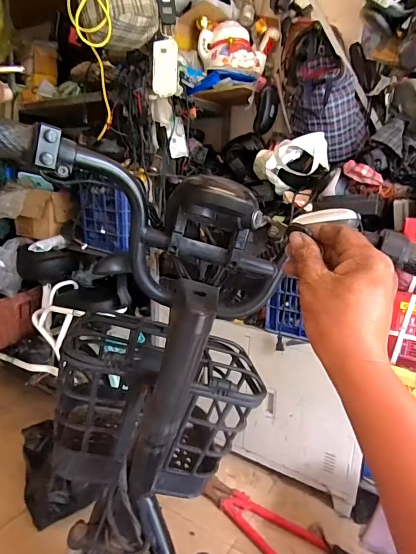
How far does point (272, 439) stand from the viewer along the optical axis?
132.2 centimetres

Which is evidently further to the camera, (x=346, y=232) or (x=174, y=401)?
(x=174, y=401)

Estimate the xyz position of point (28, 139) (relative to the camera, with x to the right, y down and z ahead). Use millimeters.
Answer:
(-169, -130, 364)

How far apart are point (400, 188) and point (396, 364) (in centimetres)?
55.7

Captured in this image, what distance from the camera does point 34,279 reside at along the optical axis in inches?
64.56

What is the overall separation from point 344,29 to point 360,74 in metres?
0.20

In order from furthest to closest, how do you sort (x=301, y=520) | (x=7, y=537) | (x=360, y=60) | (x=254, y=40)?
(x=254, y=40) > (x=360, y=60) > (x=301, y=520) > (x=7, y=537)

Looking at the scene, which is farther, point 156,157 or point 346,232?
point 156,157

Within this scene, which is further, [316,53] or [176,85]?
[316,53]

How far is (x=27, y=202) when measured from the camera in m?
1.68

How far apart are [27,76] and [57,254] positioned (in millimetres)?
859

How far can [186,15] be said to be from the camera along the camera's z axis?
56.88 inches

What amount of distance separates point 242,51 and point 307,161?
1.815 ft

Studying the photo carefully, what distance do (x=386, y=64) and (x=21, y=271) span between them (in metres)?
1.59

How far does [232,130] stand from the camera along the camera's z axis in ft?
5.70

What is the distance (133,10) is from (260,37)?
61.0cm

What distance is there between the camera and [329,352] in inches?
11.90

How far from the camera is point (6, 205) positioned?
1.69 metres

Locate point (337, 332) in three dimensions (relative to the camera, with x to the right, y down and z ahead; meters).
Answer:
(0.100, 0.042, 0.298)

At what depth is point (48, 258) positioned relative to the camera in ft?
5.34

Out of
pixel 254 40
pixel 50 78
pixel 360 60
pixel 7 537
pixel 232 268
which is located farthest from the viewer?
pixel 50 78

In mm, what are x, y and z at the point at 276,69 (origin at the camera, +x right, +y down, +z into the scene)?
(276, -830, 1549)

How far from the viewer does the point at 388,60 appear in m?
1.33
